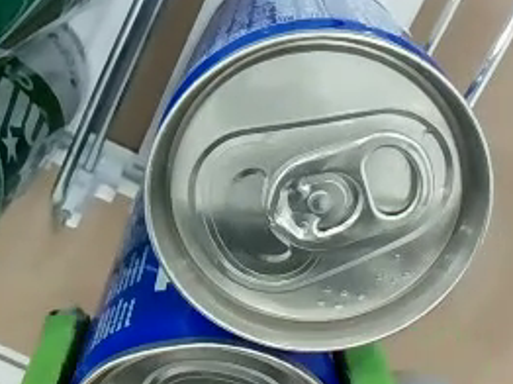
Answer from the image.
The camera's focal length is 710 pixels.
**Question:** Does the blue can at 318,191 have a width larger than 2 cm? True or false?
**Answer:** True

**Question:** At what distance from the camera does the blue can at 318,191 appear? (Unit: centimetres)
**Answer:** 10.3 cm

